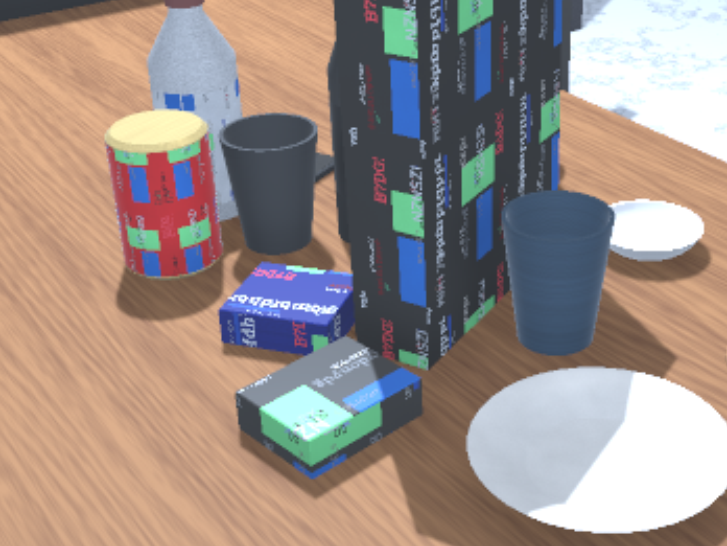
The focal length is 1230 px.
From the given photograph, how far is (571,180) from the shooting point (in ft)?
3.467

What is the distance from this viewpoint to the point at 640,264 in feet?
3.025

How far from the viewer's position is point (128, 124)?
0.923m

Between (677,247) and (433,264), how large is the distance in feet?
0.723

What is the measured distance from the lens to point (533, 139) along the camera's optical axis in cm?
87.3

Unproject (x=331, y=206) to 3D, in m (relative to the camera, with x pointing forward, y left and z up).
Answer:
(1.038, 0.027, 0.056)

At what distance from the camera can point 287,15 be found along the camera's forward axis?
4.923 ft

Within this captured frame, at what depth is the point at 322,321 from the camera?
0.825 m

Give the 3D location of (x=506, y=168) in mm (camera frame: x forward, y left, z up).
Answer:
(845, -99, 72)

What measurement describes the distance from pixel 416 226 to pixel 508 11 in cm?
15.6

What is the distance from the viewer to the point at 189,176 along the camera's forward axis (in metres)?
0.906

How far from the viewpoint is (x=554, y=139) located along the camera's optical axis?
905mm

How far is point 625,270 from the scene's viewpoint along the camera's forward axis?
0.915 meters

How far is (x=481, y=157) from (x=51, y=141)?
0.533m

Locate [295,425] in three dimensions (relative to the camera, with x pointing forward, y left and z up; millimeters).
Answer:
(723, 39, -88)
